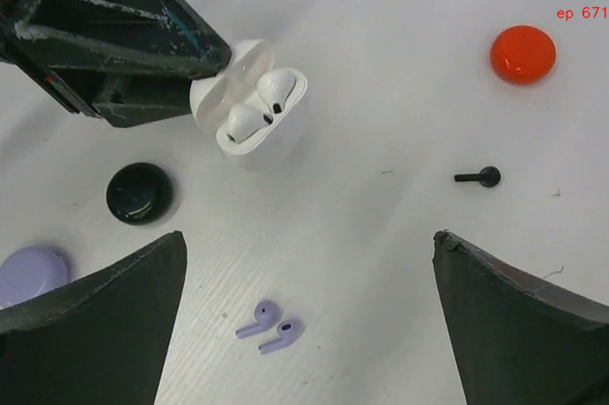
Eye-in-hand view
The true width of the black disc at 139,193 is 0.049m.
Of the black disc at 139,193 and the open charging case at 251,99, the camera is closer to the open charging case.
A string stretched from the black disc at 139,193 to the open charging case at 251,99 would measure 0.177m.
